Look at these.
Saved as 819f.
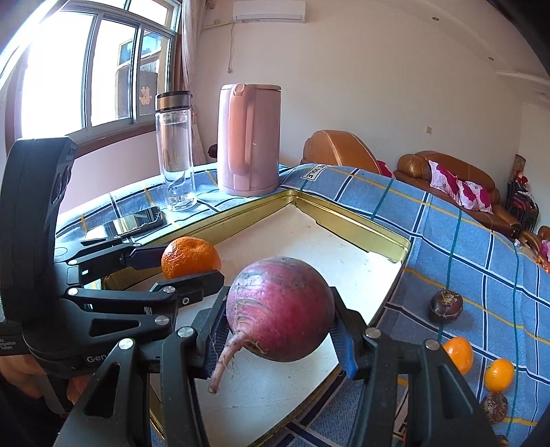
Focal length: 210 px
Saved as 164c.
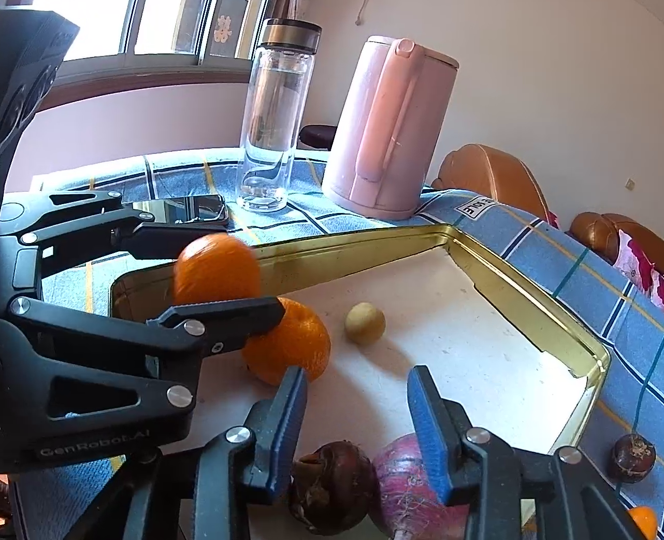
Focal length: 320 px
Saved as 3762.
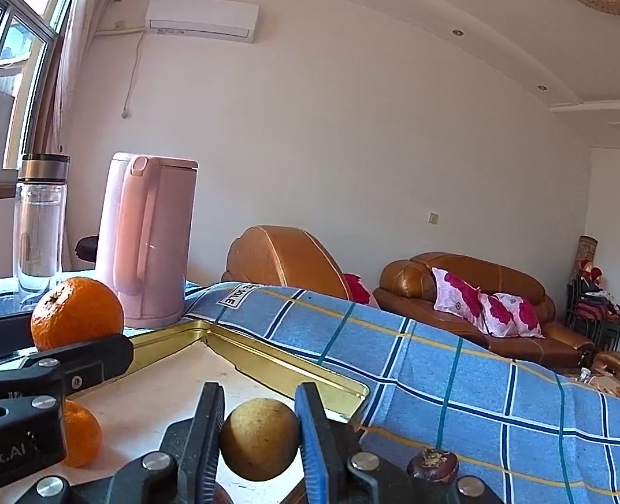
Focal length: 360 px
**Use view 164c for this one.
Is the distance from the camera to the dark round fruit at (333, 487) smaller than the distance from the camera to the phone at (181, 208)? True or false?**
true

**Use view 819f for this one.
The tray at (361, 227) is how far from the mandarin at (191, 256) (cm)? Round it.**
21

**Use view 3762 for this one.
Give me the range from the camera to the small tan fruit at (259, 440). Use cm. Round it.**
9

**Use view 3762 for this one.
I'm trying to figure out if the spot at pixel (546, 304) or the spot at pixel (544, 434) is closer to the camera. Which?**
spot at pixel (544, 434)

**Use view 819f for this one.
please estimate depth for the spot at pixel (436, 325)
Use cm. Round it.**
17

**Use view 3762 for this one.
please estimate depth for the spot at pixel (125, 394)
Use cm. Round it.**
25

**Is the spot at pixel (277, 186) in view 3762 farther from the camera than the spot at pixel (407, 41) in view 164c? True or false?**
true

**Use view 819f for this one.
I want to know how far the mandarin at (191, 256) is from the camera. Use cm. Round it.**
15

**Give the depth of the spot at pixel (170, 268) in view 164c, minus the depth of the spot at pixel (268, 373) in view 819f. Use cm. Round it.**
3

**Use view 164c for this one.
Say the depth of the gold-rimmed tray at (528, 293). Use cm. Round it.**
24

